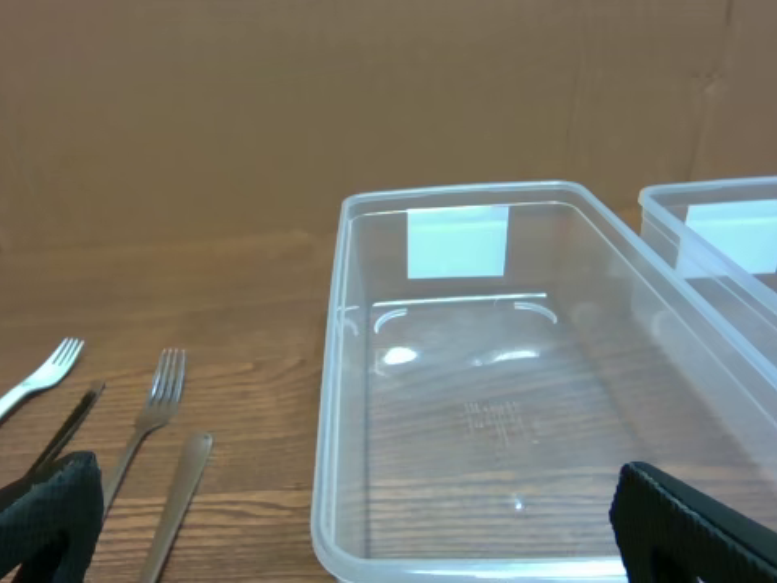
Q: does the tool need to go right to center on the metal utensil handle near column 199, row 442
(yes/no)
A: No
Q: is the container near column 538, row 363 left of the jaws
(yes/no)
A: No
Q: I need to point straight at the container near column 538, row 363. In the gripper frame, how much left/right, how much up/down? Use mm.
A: Shift 127 mm right and 139 mm down.
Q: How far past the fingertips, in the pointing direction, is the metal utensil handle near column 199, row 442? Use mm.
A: 186 mm along the approach axis.
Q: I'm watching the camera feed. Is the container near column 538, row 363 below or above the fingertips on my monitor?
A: In the image, the container near column 538, row 363 is above the fingertips.
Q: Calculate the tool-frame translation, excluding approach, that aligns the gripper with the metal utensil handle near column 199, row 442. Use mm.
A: Go 102 mm left and 159 mm down.
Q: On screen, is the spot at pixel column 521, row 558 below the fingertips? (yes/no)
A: Yes.
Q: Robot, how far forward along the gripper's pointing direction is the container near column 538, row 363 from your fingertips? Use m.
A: 0.25 m from the fingertips.
